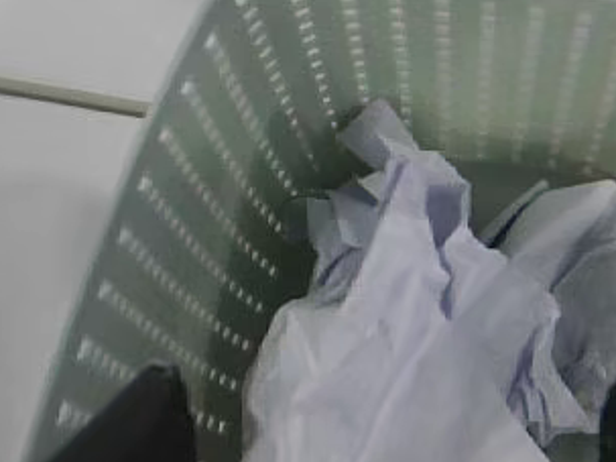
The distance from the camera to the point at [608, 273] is 244 millimeters.
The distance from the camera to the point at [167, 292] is 217 millimeters.
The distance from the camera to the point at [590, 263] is 242 millimeters.
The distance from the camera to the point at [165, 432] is 106 millimeters.
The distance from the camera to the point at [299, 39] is 230 millimeters.
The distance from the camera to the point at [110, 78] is 314 millimeters.
